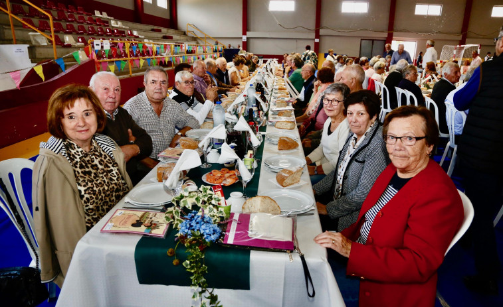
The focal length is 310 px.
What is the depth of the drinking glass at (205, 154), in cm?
192.9
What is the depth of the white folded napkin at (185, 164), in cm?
126.2
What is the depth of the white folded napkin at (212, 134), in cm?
183.2
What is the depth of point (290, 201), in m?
1.453
